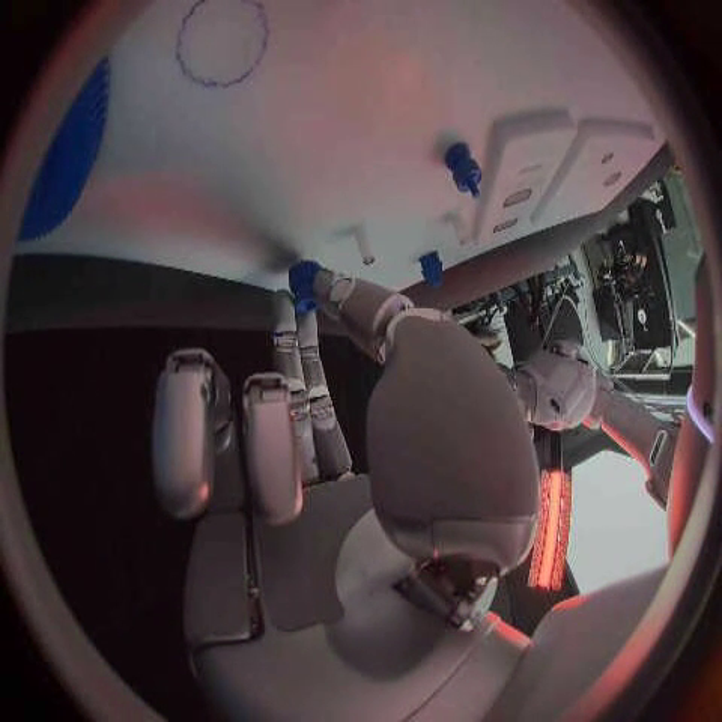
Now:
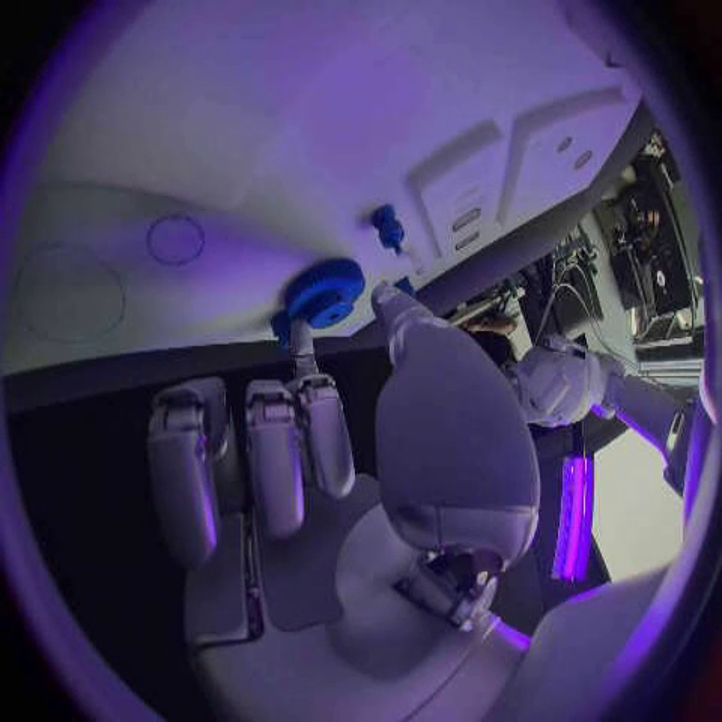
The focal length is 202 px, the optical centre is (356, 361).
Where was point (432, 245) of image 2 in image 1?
[477, 218]
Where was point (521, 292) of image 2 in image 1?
[505, 309]
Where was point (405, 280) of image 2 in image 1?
[433, 255]
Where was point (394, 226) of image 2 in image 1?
[473, 166]
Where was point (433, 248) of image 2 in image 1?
[476, 223]
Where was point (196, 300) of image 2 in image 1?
[206, 176]
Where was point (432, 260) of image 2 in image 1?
[465, 240]
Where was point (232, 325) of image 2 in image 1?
[240, 249]
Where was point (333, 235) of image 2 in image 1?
[405, 153]
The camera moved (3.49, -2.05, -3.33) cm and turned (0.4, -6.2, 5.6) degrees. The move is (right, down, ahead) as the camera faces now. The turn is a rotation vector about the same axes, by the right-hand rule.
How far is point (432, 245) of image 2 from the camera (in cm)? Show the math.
Match in image 1: (477, 218)
Lens distortion: too large to triangulate
Estimated depth ≈ 15.3 cm
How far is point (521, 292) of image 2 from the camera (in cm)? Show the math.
Match in image 1: (505, 309)
Lens distortion: too large to triangulate
Estimated depth ≈ 102.6 cm
